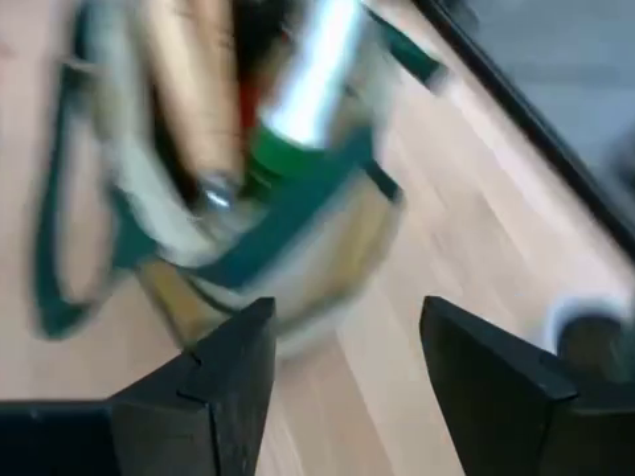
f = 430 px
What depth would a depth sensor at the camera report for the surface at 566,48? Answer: 288.2 centimetres
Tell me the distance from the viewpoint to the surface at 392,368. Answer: 27.1 centimetres
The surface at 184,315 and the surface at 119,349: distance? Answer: 3.8 centimetres
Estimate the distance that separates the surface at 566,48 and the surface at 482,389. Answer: 348.9 centimetres
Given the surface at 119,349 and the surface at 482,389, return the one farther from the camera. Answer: the surface at 119,349
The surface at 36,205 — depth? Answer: 26.4 centimetres
